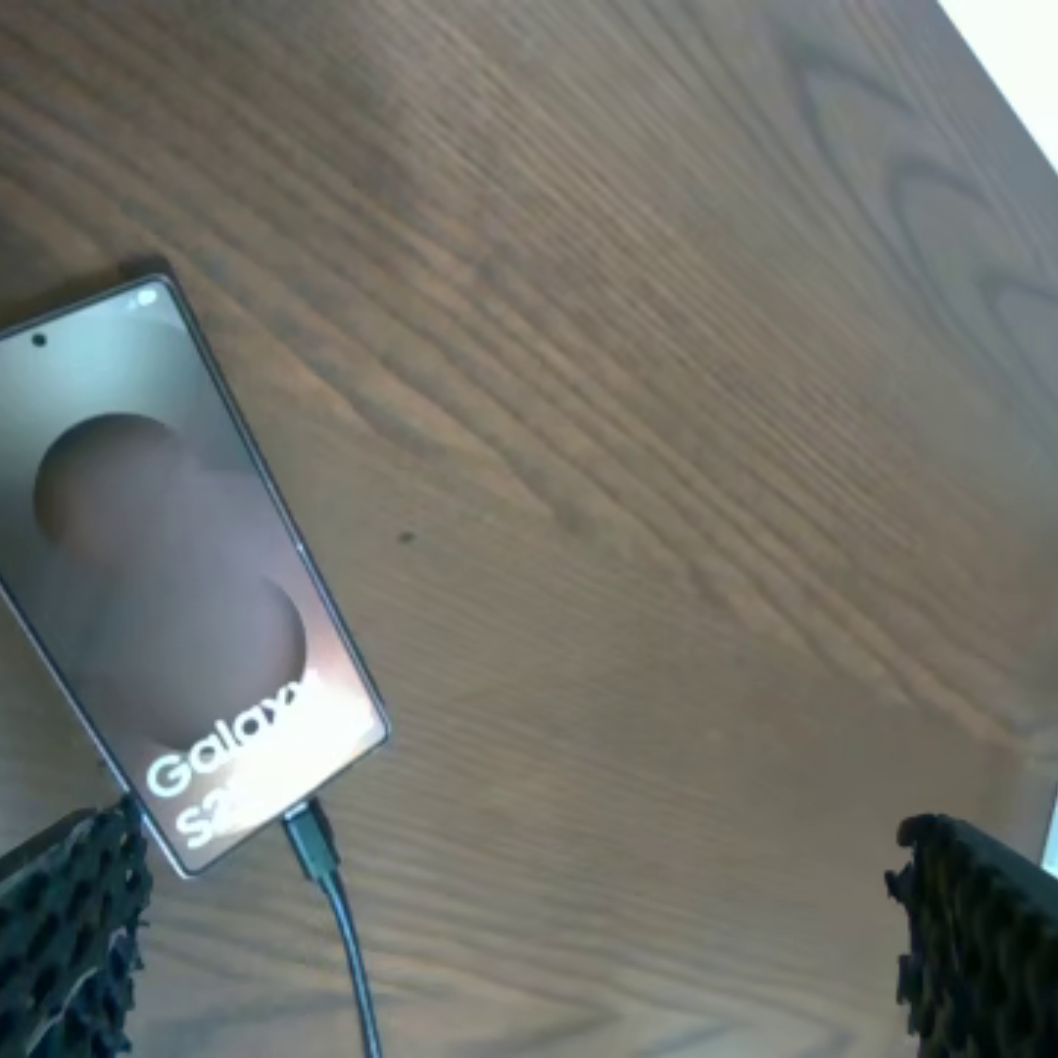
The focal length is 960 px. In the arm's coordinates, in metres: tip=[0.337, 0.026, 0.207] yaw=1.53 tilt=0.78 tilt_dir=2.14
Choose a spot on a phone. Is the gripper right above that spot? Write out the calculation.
Phone: pixel (130, 559)
Where the gripper would land: (61, 625)
Offset right in the image ≈ 0.017 m
Offset up in the image ≈ 0.017 m
Image right, in the arm's axes = (cos(yaw), sin(yaw)) = (cos(1.53), sin(1.53)) = (0.041, 0.999)
Image up, in the arm's axes = (-sin(yaw), cos(yaw)) = (-0.999, 0.041)
Move = offset right × image right + offset up × image up = 0.017 × (0.041, 0.999) + 0.017 × (-0.999, 0.041) = (-0.016, 0.018) m
Goal = tip + move = (0.337, 0.026) + (-0.016, 0.018) = (0.321, 0.044) m
Length of the move = √((-0.016)² + 0.018²) = 0.024 m
Lined up (within 0.02 m)? 0.024 ≥ 0.02, so no
